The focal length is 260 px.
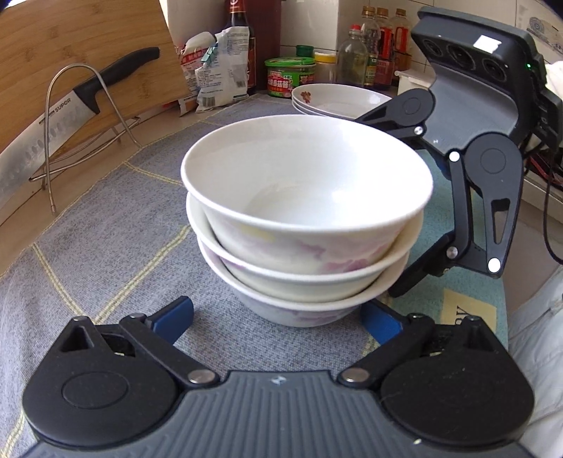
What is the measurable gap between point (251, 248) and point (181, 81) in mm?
359

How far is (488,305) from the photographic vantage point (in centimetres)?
15.1

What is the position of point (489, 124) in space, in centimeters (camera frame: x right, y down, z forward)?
(13.2, -7.0, 11.6)

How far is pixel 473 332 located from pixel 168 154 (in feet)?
1.10

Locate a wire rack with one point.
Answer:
(80, 133)

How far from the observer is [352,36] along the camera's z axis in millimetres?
427

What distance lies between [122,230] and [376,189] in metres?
0.20

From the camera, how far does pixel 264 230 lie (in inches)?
2.89

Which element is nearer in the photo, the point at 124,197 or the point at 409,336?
the point at 409,336

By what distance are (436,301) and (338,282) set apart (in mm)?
120

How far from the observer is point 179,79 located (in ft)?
1.04

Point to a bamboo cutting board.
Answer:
[70, 53]

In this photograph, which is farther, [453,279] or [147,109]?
[147,109]

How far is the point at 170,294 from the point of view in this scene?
0.15 meters

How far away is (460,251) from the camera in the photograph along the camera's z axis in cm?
12.1

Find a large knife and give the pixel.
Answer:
[70,109]

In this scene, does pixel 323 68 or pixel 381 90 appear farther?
pixel 381 90

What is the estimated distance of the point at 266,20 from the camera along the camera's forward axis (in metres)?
0.42

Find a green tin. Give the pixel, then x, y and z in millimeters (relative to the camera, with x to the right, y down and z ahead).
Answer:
(290, 78), at (19, -300, 437)

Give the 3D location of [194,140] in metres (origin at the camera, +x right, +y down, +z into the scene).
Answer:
(-0.114, -0.127, 0.320)

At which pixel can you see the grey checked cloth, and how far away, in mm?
(106,247), 181 mm

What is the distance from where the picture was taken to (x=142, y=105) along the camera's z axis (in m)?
0.28
